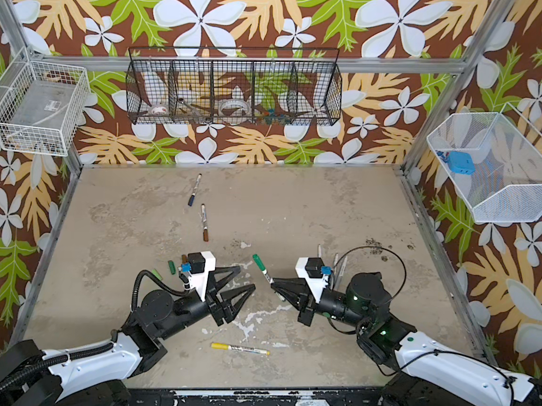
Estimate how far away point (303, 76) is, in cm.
96.3
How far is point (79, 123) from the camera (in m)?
1.127
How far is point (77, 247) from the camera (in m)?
1.023
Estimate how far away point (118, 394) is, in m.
0.640
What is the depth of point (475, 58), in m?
0.917
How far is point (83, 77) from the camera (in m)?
0.928
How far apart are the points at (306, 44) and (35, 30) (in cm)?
70.6
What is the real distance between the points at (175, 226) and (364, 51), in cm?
73.1
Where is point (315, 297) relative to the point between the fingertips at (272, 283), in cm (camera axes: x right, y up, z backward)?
7.4, -0.8, 7.8
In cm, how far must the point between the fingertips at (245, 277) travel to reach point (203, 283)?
11.0
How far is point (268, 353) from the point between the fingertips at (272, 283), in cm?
20.2
